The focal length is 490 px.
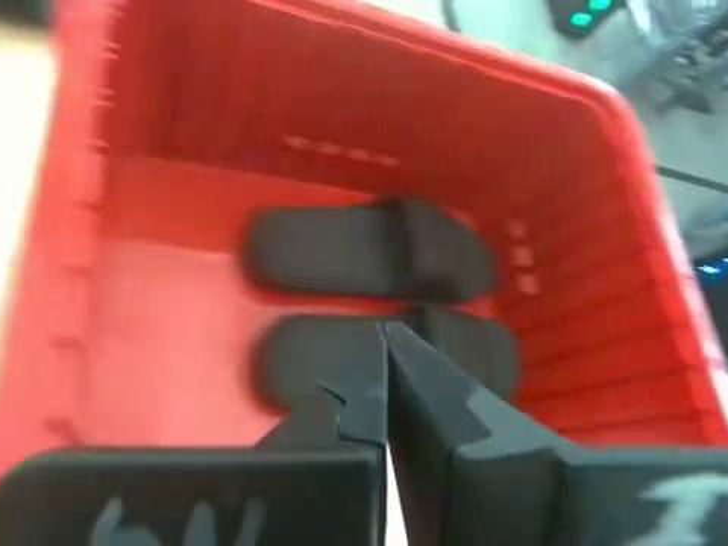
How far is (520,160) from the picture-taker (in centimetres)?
50.1

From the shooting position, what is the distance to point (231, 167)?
47.7 centimetres

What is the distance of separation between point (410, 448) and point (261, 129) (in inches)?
15.52

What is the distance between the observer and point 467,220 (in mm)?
590

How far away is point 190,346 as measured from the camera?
1.326 feet

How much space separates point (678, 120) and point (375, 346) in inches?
148.75

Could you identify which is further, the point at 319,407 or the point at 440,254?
the point at 440,254

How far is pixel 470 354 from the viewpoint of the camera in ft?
1.488

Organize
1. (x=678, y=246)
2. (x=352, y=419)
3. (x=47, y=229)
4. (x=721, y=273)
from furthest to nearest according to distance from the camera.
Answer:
(x=721, y=273)
(x=678, y=246)
(x=47, y=229)
(x=352, y=419)

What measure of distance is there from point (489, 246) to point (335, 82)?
0.273 m

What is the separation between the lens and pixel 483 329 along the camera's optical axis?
0.476 meters

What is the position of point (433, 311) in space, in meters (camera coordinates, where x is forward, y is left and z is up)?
(0.448, -0.061, -0.035)

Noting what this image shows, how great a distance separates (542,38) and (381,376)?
10.806ft

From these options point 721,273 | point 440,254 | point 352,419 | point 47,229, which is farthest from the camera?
point 721,273

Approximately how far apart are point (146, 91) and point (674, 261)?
0.426 meters

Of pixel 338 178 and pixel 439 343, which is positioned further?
pixel 338 178

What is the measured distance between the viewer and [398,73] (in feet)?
1.276

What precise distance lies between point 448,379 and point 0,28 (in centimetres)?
54.7

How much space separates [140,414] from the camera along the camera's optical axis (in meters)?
0.368

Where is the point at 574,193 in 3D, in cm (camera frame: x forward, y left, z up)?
(47.4, -19.8, 7.5)

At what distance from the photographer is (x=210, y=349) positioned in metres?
0.410

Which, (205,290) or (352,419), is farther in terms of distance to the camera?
(205,290)

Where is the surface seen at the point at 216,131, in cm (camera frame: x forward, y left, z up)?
(42.9, 13.1, 12.6)
